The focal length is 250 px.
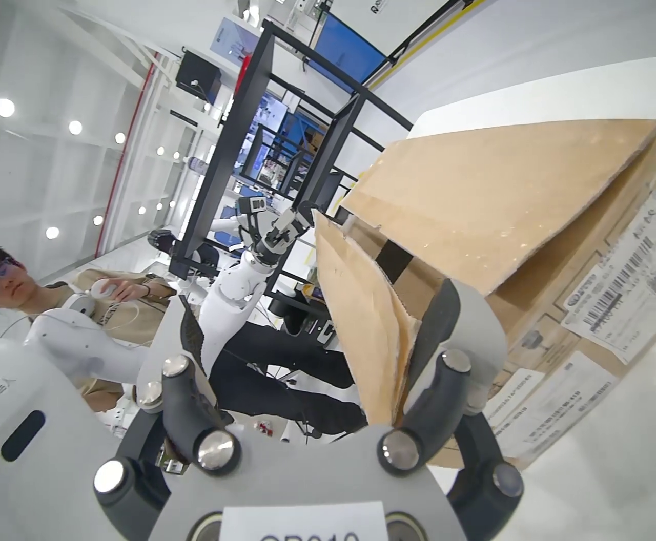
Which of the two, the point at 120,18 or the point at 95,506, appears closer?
the point at 95,506

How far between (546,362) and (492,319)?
111mm

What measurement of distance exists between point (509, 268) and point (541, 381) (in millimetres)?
94

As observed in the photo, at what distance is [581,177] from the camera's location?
11.5cm

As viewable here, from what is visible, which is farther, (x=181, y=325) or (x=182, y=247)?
(x=182, y=247)

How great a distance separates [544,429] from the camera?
183 millimetres

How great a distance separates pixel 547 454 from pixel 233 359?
81.4 centimetres

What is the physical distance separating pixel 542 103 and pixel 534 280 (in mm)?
390

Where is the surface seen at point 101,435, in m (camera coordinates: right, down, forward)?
(-0.330, 0.246, 0.348)

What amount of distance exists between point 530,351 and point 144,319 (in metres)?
0.968

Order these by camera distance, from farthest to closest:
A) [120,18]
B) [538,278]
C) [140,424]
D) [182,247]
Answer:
[120,18] → [182,247] → [538,278] → [140,424]

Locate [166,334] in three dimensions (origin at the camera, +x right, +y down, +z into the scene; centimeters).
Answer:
(-5.9, 2.5, 9.3)

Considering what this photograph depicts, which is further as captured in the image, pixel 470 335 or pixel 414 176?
pixel 414 176

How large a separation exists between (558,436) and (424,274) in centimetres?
17.9

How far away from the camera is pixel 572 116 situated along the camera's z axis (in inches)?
11.24

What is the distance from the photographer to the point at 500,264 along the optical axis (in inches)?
4.99

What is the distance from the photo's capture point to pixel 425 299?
199 mm

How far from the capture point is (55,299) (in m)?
0.715

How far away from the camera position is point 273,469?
5.4 cm

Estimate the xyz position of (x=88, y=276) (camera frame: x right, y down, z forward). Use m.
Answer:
(-0.800, 0.024, 0.818)

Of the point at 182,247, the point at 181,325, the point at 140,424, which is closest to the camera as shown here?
the point at 140,424

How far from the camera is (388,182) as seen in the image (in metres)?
0.295

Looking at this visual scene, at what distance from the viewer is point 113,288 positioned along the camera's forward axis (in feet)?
2.660
